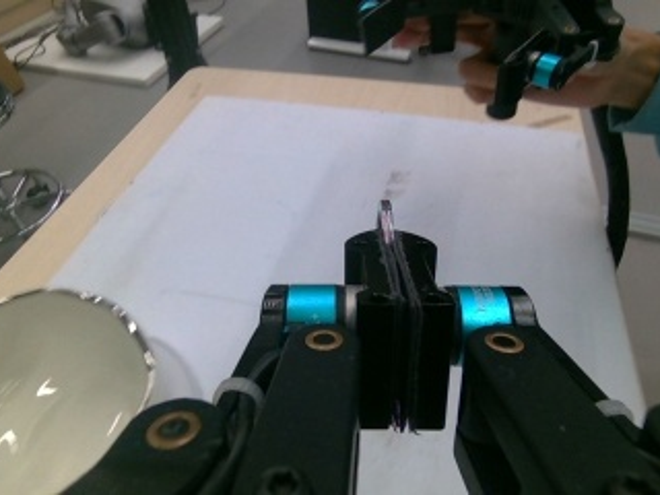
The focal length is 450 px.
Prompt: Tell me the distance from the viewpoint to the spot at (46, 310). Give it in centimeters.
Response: 28.5 centimeters

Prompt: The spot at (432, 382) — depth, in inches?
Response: 3.3 inches

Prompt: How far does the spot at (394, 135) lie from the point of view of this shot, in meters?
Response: 0.552 meters

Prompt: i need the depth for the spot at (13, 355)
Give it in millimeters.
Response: 284 millimeters

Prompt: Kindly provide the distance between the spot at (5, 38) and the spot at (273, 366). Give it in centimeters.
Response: 287.8 centimeters

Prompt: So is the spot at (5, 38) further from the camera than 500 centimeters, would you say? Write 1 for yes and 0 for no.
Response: 0

